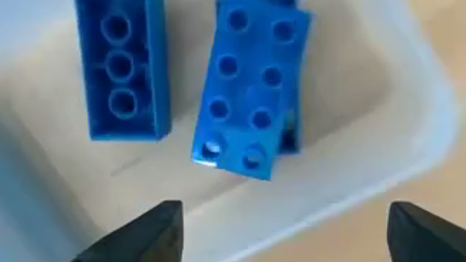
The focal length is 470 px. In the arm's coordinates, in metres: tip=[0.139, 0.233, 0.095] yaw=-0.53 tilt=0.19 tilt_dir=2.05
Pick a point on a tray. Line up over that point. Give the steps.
Tray: at (392, 99)
Spot straight below the gripper: (312, 127)
Error right in the image ≈ 0.035 m
Error up in the image ≈ 0.014 m
Image right, in the arm's axes = (cos(yaw), sin(yaw)) = (cos(-0.53), sin(-0.53)) = (0.863, -0.506)
Image up, in the arm's axes = (-sin(yaw), cos(yaw)) = (0.506, 0.863)
Move = error right × image right + error up × image up = 0.035 × (0.863, -0.506) + 0.014 × (0.506, 0.863) = (0.037, -0.006) m
Target = tip + move = (0.139, 0.233) + (0.037, -0.006) = (0.176, 0.227) m
Distance to move = √(0.037² + (-0.006)²) = 0.037 m
Lined up already (within 0.02 m)? 0.037 ≥ 0.02, so no
